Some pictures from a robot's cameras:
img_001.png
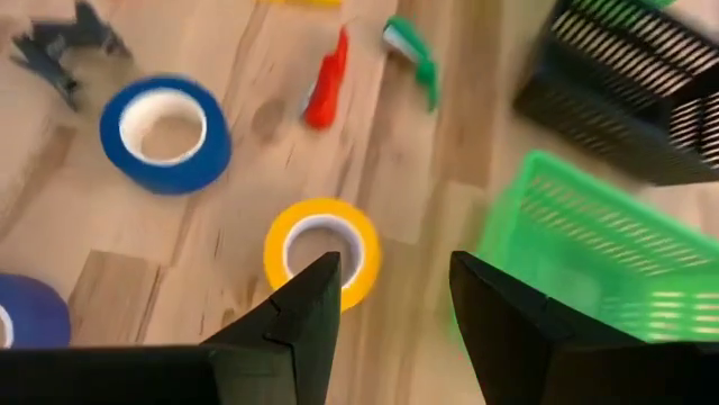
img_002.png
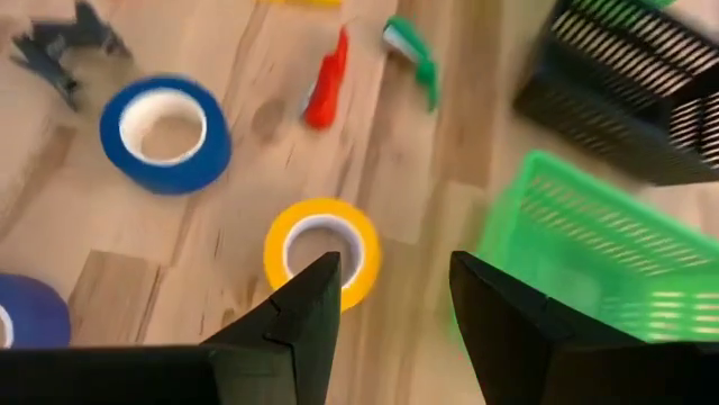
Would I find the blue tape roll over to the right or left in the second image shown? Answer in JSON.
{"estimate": "left"}
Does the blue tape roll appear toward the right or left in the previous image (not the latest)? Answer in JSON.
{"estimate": "left"}
